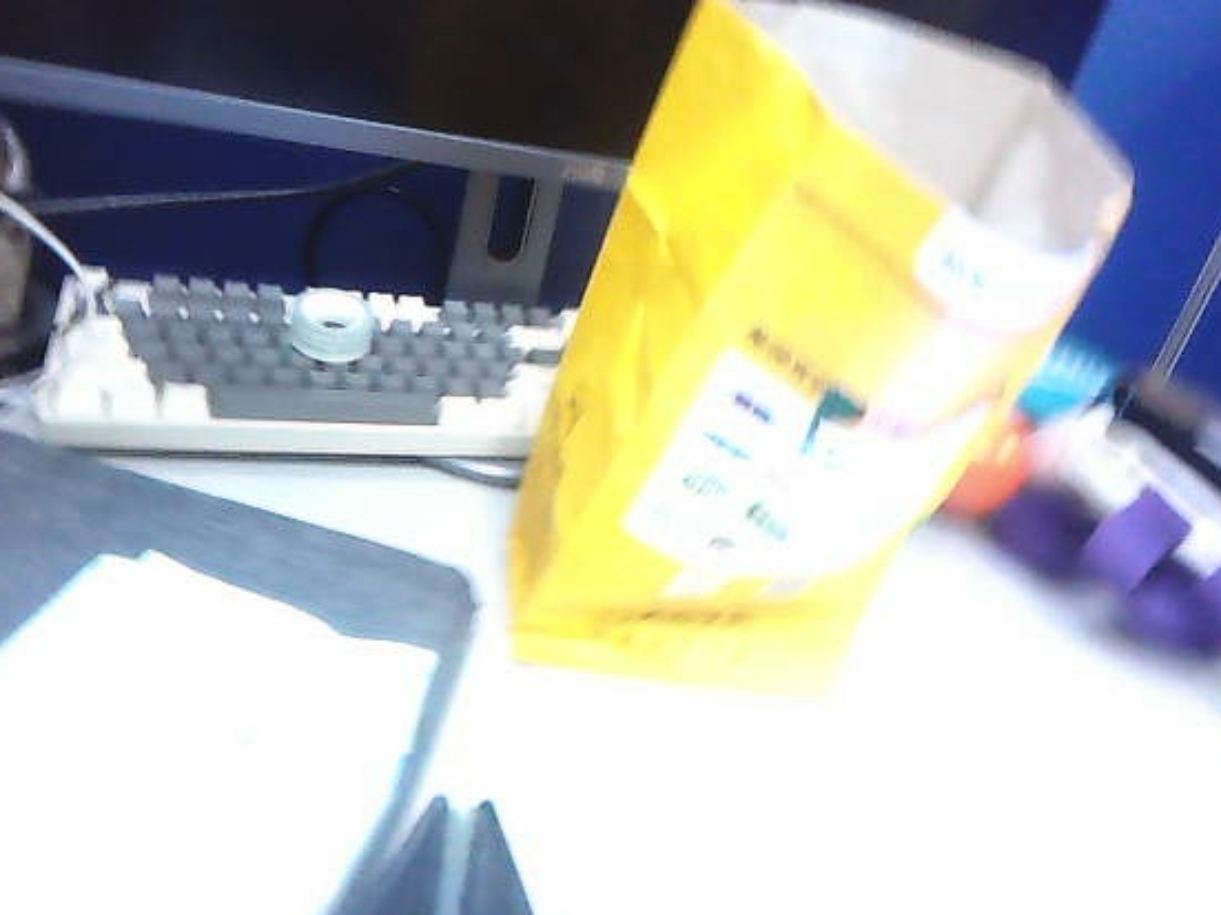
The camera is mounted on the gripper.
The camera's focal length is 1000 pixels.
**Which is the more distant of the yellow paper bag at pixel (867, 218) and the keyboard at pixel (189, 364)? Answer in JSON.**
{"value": "keyboard"}

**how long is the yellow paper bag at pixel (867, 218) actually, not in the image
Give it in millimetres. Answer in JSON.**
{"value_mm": 280}

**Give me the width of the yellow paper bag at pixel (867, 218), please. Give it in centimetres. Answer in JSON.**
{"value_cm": 15.7}

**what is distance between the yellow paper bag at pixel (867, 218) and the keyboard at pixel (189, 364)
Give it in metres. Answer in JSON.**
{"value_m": 0.366}

